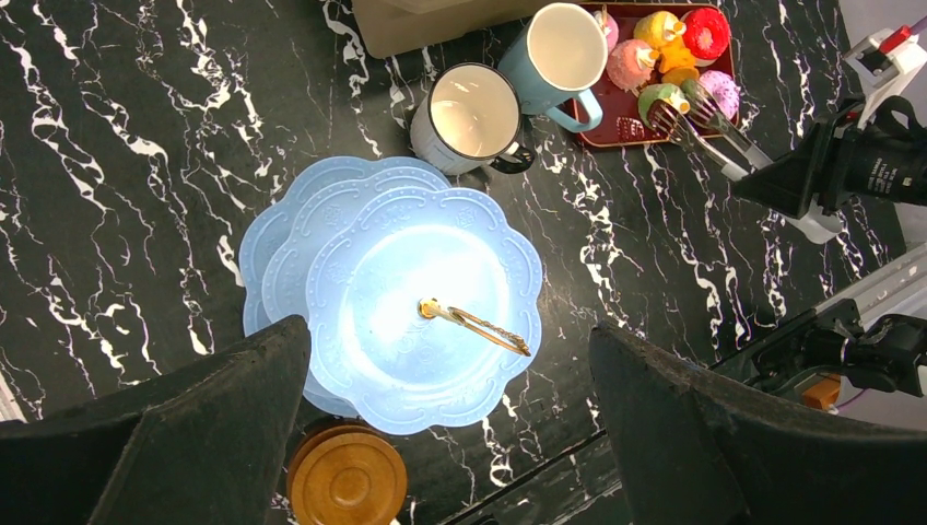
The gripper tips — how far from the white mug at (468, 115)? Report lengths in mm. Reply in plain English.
About 314 millimetres.
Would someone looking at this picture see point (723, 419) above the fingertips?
No.
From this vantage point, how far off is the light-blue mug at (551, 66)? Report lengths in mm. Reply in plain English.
About 434 millimetres.
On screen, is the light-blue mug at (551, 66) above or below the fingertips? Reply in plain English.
In the photo, the light-blue mug at (551, 66) is above the fingertips.
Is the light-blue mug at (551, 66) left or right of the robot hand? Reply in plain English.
Right!
